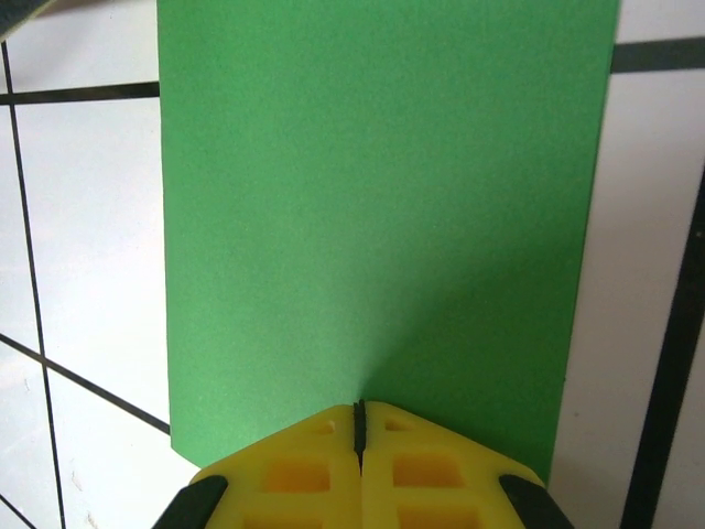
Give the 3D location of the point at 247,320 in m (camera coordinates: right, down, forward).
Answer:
(-0.026, 0.013, 0.108)

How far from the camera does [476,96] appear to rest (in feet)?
0.232

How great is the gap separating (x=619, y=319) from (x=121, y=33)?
13.3 centimetres

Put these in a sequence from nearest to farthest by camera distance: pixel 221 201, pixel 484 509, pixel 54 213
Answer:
pixel 484 509 → pixel 221 201 → pixel 54 213

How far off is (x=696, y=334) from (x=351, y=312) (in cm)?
5.8

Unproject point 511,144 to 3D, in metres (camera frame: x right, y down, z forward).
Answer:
(0.026, -0.020, 0.069)

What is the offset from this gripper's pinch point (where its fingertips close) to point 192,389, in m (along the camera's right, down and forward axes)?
(-0.048, 0.000, 0.031)

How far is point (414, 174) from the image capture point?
0.079 metres

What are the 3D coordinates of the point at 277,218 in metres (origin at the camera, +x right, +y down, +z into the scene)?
(-0.017, -0.011, 0.098)

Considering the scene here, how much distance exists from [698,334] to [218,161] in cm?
9.8

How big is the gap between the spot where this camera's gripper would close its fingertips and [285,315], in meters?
0.030

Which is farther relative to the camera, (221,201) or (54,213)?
(54,213)

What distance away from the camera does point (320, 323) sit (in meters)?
0.097

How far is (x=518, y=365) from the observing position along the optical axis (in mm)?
75

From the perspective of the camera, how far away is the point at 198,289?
11.5 cm

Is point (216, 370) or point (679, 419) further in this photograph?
point (216, 370)

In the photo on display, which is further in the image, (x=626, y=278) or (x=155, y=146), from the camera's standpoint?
(x=155, y=146)

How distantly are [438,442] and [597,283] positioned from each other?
0.118ft

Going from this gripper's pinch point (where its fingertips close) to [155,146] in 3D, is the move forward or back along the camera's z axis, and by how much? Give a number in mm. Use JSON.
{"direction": "forward", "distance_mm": 22}

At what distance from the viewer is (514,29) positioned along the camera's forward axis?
0.066 m

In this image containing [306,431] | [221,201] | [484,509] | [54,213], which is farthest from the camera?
[54,213]

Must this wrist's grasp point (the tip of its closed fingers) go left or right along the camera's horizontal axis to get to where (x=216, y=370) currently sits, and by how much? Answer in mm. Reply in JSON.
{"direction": "left", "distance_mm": 39}

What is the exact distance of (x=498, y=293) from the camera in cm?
7.5

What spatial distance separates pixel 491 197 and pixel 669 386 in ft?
0.127

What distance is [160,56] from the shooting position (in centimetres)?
10.8

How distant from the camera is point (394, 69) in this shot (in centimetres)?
7.7
